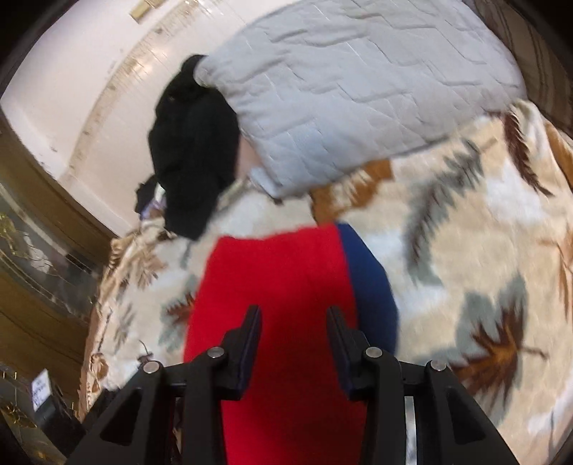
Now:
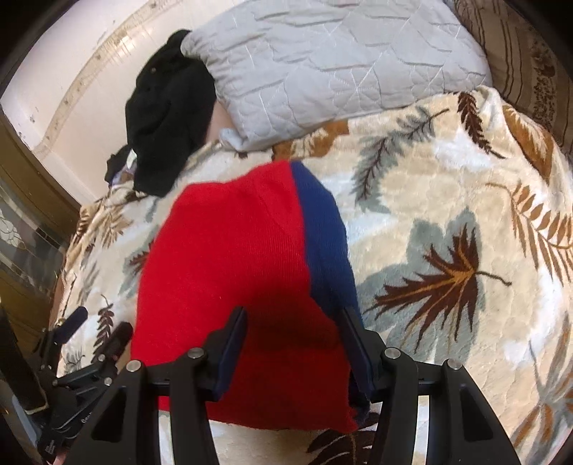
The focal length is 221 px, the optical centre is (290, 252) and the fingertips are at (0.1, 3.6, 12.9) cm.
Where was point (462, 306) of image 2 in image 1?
[499, 386]
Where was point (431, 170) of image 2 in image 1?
[483, 224]
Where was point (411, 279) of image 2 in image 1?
[456, 365]
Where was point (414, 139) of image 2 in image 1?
[465, 184]
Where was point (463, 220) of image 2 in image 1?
[514, 287]
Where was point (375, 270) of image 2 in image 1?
[422, 355]
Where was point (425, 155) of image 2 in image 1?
[477, 205]
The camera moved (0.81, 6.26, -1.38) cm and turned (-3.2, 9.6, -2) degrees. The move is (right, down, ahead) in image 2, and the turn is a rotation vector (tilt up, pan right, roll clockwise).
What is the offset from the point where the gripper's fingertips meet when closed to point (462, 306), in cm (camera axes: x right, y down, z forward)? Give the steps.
In image 1: (499, 386)
Lens distortion: too large to triangulate
Depth by eye ≈ 13.1 cm
Right of the camera ≈ 13.6 cm
Down from the camera ≈ 4.3 cm
Offset = (right, down, depth) - fingertips = (13.6, 4.3, 13.1) - (0.1, 3.6, 12.9) = (13.5, 0.7, 0.2) cm
Is that point where the fingertips would close? no
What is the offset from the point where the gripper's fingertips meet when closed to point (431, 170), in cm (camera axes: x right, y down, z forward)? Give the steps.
In image 1: (483, 224)
Lens distortion: too large to triangulate
Depth by eye ≈ 19.8 cm
Right of the camera ≈ 15.8 cm
Down from the camera ≈ -9.3 cm
Offset = (right, down, depth) - fingertips = (15.8, -9.3, 19.8) - (0.1, 3.6, 12.9) = (15.7, -12.9, 6.9) cm
Is that point where the fingertips would close? no
